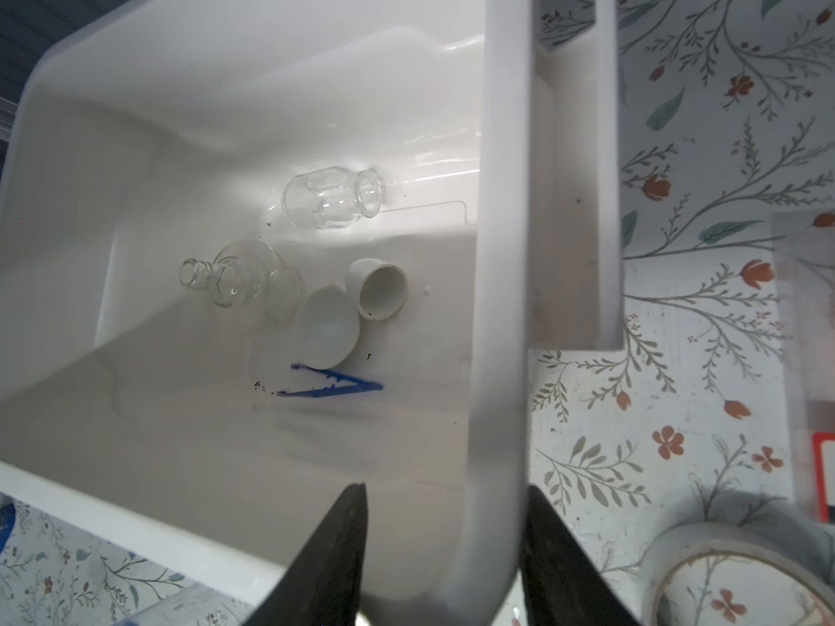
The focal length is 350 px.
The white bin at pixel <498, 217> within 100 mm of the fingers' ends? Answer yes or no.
Yes

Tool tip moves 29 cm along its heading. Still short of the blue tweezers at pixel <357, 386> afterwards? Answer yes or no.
No

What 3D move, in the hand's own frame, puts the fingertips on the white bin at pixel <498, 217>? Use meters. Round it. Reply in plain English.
Measured from the fingertips in gripper coordinates, the white bin at pixel <498, 217> lies 0.01 m to the right, 0.07 m up and 0.02 m forward.

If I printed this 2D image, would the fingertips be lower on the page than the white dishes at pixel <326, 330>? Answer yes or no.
Yes.

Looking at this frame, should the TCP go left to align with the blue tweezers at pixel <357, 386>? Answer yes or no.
Yes

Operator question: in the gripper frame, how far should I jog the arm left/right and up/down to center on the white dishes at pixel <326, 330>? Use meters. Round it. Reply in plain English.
The alignment correction needed for the white dishes at pixel <326, 330> in gripper coordinates is 0.09 m to the left and 0.06 m down.

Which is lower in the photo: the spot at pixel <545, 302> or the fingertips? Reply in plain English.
In the photo, the fingertips appear lower than the spot at pixel <545, 302>.

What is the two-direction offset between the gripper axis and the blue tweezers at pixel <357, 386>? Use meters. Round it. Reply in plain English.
To center the blue tweezers at pixel <357, 386> on the tool axis, the gripper moves 0.07 m to the left and 0.10 m down.

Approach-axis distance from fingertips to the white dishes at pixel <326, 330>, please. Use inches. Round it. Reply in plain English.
Measured along the approach axis, the fingertips are short of the white dishes at pixel <326, 330> by 8 in.

